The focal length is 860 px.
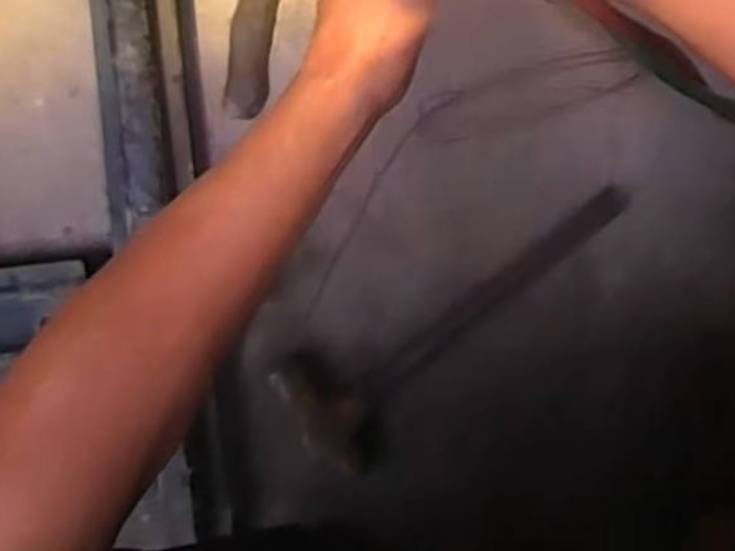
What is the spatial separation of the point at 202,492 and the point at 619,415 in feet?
1.20

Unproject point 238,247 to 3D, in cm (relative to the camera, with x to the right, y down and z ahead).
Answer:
(-5.5, -1.2, 36.8)

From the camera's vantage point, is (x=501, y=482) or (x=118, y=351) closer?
(x=118, y=351)

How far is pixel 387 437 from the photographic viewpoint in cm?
75.0

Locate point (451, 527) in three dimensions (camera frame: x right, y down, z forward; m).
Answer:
(0.073, 0.220, 0.748)

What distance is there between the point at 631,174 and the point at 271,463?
0.42 meters

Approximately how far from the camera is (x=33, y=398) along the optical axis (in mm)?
330

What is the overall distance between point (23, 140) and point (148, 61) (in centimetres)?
15.1

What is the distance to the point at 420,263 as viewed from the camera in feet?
2.52

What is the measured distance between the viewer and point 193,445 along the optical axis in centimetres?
69.1

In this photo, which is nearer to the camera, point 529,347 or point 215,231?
point 215,231

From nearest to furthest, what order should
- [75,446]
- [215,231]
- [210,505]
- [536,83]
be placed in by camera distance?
[75,446]
[215,231]
[210,505]
[536,83]

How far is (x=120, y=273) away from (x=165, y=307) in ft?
0.08

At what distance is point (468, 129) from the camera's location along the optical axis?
76.7 centimetres

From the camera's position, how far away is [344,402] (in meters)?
0.74

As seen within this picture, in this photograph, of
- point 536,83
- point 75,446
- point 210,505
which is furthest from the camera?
point 536,83

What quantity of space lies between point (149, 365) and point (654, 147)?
58.5 centimetres

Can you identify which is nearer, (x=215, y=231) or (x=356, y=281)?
(x=215, y=231)

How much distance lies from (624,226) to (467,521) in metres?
0.30

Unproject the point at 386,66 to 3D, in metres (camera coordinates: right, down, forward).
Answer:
(0.008, -0.093, 0.383)

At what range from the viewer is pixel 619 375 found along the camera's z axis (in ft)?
2.51

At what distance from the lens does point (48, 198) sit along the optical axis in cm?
76.1

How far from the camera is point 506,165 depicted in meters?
0.77
